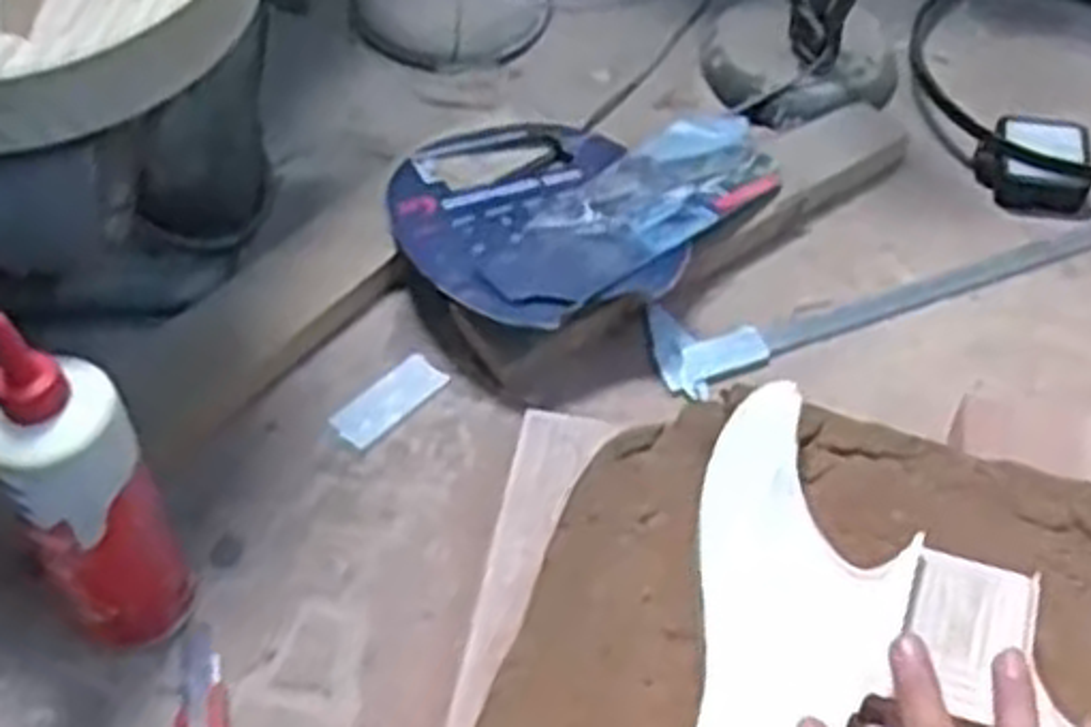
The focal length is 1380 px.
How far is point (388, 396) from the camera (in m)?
0.87
